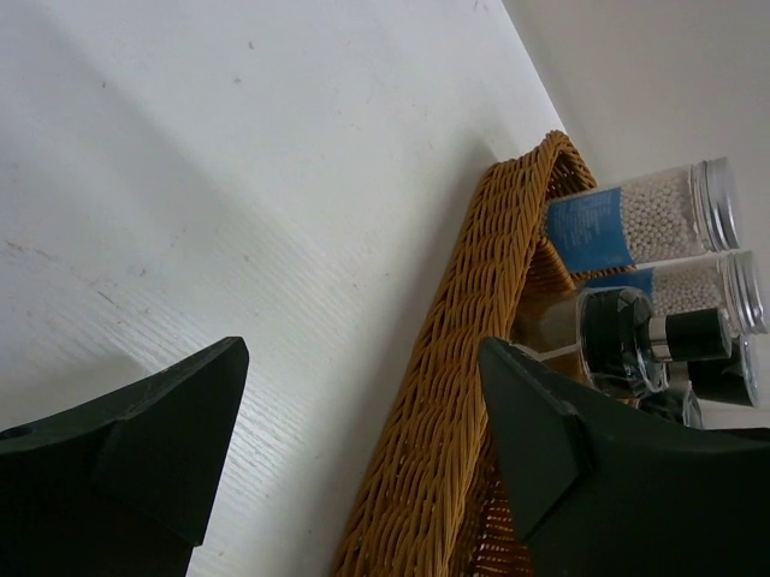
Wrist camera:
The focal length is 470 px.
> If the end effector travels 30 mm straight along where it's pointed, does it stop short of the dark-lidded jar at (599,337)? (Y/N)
Y.
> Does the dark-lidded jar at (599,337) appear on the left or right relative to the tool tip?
right
